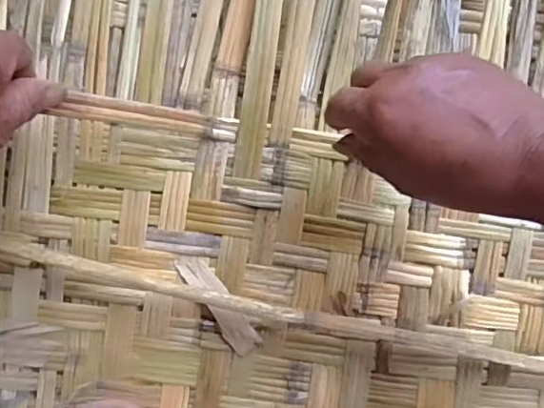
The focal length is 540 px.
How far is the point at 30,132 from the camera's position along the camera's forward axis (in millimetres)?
377

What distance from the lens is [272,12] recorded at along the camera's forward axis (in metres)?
0.381

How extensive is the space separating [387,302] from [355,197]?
8.3cm

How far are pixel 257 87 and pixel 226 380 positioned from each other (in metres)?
0.217

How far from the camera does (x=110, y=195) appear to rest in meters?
0.395

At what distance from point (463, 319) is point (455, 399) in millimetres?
62

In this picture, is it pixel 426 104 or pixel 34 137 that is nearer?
pixel 426 104

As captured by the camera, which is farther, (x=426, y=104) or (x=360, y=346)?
(x=360, y=346)

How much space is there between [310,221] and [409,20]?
0.163 m

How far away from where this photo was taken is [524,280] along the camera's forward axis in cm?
41.1

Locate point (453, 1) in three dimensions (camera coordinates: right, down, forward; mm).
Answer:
(132, -148, 398)

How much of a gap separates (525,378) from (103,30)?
0.410 metres

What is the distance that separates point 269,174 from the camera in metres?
0.400

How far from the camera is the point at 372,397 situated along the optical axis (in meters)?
0.412

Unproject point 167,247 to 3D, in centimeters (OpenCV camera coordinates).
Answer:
(-7.7, 3.2, 40.1)

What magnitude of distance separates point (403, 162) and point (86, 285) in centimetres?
24.9

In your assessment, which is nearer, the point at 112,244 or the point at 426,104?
the point at 426,104

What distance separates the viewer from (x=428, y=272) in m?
0.409

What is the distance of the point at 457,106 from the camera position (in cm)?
25.8

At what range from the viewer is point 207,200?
40.1 centimetres

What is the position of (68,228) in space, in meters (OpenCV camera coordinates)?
(-0.146, 0.017, 0.389)
